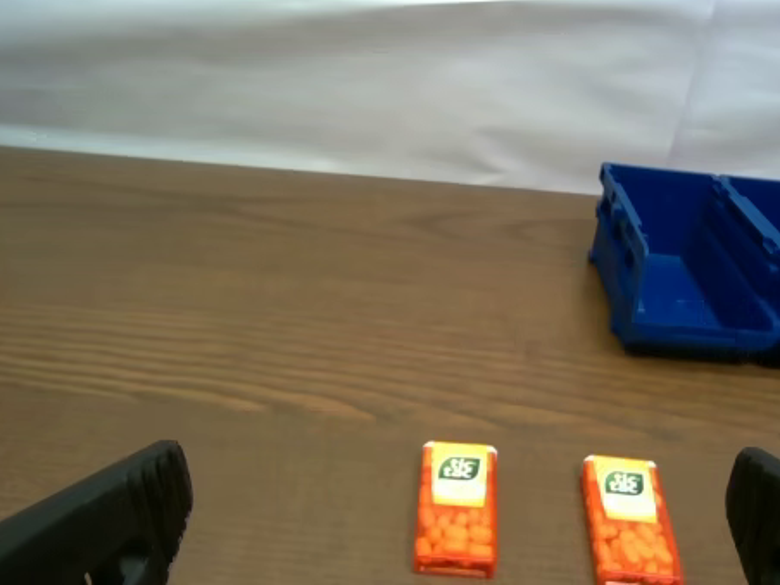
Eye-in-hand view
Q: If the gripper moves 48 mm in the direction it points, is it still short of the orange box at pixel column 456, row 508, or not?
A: yes
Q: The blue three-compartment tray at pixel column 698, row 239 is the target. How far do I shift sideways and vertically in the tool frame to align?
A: It's 186 mm right and 107 mm down in the gripper's frame.
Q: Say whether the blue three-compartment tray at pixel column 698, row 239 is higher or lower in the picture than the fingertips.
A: The blue three-compartment tray at pixel column 698, row 239 is higher in the picture.
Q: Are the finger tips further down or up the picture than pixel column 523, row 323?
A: In the picture, the finger tips appear further down.
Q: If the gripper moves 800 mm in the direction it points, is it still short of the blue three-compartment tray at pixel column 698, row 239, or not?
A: no
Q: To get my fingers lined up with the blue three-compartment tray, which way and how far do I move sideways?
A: 186 mm right, approximately.
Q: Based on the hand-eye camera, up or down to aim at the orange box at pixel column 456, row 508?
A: It's down.
